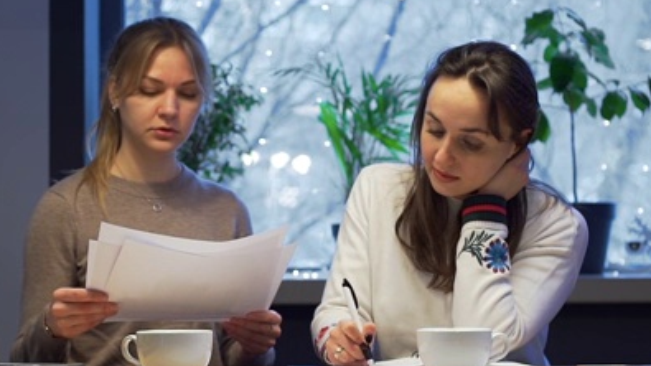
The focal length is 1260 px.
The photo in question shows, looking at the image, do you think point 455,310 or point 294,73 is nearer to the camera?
point 455,310

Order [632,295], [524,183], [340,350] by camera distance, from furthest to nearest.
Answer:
[632,295]
[524,183]
[340,350]

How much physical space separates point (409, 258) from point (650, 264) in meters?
1.52

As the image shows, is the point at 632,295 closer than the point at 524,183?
No

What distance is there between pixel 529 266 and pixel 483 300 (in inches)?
6.7

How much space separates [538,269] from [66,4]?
66.1 inches

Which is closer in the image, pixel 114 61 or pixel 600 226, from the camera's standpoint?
pixel 114 61

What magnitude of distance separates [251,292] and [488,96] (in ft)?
1.90

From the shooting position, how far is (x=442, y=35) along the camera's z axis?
3631 mm

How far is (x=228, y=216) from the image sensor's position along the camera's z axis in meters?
2.45

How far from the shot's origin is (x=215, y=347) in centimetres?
224

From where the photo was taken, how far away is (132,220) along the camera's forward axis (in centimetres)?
234

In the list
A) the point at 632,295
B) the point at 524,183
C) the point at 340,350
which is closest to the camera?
the point at 340,350

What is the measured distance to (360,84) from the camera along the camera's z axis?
3601 mm

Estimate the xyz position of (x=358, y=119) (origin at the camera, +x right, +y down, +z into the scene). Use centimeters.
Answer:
(9, -17, 338)

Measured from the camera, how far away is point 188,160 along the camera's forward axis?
3305 mm

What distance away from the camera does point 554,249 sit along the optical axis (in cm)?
214

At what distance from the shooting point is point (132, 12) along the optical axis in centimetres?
358

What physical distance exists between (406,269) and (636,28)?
1.70 m

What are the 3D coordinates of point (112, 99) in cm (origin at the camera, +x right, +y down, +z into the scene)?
(-40, -16, 236)

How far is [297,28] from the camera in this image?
3602 mm

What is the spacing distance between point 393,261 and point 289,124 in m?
1.40

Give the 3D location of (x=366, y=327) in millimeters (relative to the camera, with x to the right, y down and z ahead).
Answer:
(60, 210, 1834)
